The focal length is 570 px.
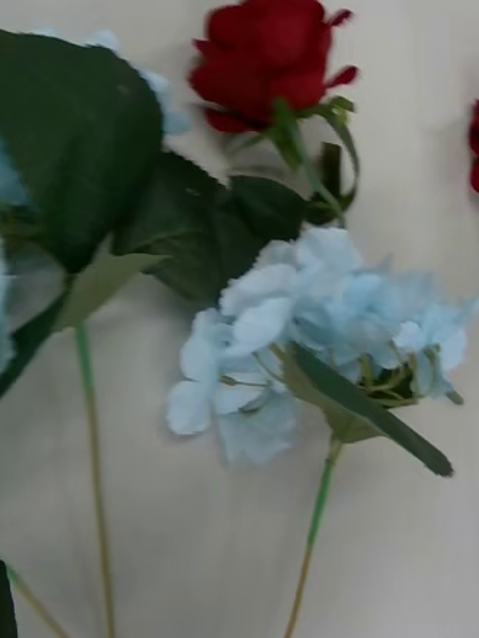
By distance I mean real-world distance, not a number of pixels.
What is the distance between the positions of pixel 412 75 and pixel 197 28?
0.553 feet

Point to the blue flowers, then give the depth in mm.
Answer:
(316, 338), 271 mm

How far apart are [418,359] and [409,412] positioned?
0.120m

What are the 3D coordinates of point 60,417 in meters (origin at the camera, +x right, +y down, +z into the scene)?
(-0.086, 0.047, 0.282)

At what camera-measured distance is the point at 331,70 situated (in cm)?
36.0

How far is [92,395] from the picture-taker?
0.947ft

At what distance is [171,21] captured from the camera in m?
0.307

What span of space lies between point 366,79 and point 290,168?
100mm

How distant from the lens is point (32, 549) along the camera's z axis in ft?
0.909

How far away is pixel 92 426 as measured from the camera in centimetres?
28.8

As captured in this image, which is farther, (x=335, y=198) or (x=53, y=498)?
(x=335, y=198)

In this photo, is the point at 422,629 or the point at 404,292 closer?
the point at 404,292

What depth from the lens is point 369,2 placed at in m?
0.375

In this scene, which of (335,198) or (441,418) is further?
(441,418)

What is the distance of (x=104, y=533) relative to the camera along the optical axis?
0.961 ft

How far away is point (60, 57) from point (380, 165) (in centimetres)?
24.3

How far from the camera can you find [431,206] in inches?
15.92

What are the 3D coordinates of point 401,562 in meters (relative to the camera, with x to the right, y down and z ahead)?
(0.111, 0.167, 0.391)
